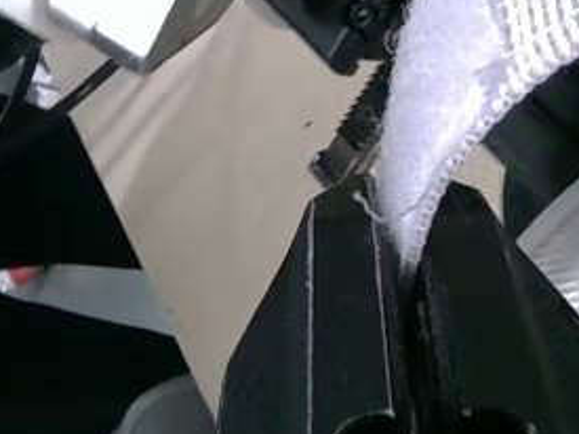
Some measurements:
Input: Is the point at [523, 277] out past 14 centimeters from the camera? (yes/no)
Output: No
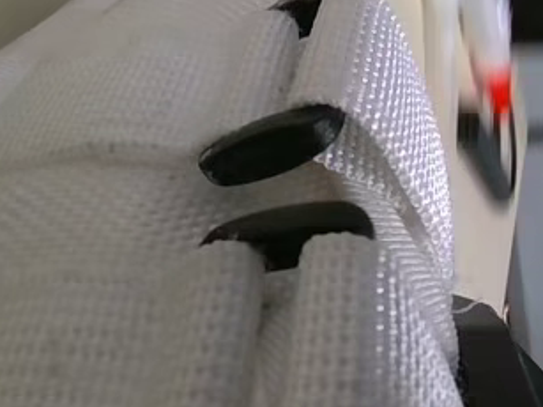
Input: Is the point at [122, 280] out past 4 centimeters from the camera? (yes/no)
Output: Yes
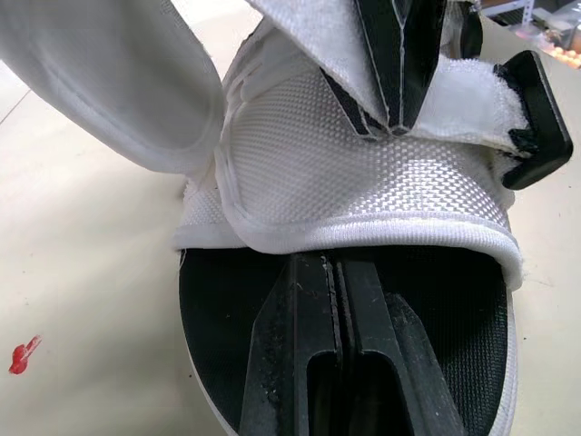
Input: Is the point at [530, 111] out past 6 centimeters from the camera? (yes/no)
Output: Yes
